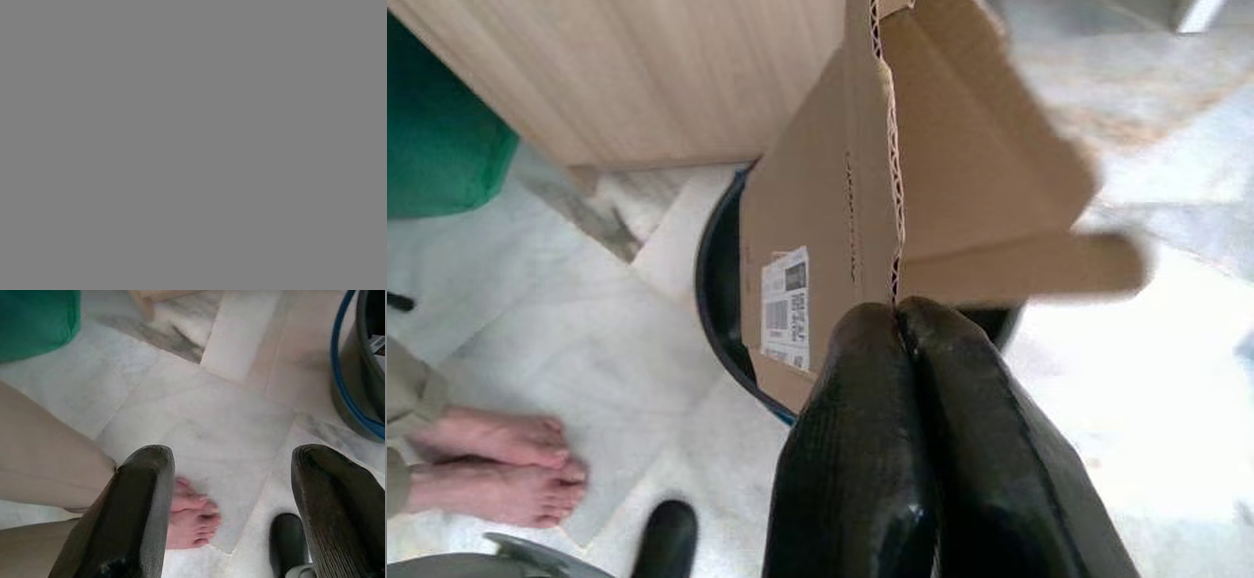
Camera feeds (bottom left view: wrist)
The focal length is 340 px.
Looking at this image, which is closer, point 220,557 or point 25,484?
point 25,484

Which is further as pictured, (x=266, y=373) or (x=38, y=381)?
(x=38, y=381)

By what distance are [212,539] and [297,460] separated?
23.35 inches

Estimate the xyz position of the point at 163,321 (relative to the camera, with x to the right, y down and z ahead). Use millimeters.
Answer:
(-66, -252, 760)

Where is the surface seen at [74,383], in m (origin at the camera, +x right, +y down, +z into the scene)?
(-0.271, -0.117, 0.790)

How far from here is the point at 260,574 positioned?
2.064 ft

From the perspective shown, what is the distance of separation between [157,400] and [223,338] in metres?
0.192

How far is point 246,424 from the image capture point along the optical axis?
27.01 inches

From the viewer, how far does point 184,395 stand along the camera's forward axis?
2.374ft

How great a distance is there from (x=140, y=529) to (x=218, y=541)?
2.050 feet

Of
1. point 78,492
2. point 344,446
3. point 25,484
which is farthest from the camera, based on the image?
point 344,446

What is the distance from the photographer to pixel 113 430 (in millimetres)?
746

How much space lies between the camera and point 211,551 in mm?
653

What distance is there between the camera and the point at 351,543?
2.45 inches

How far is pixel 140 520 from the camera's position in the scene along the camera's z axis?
0.207 ft

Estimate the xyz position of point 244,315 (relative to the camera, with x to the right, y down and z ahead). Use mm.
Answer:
(112, -258, 724)

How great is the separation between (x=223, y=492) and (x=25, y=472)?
413 mm

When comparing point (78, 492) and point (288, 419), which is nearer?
point (78, 492)

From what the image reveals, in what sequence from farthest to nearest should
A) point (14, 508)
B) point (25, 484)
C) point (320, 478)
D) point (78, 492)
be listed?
point (14, 508), point (78, 492), point (25, 484), point (320, 478)

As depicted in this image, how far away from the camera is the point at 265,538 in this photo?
2.095ft

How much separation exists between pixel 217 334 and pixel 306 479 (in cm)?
67.9

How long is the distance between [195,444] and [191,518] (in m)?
0.150

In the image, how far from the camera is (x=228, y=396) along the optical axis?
0.703m
